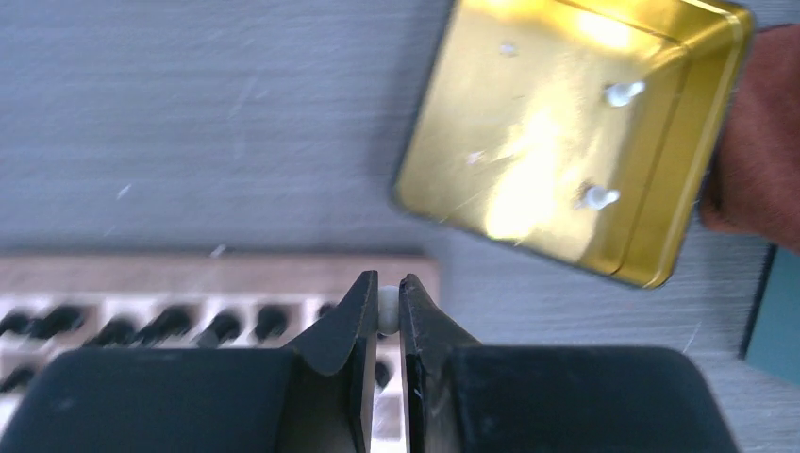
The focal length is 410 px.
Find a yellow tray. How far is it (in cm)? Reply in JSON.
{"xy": [528, 203], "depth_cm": 27.9}
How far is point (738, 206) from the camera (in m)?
0.251
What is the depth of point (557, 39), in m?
0.276
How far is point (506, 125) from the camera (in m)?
0.276
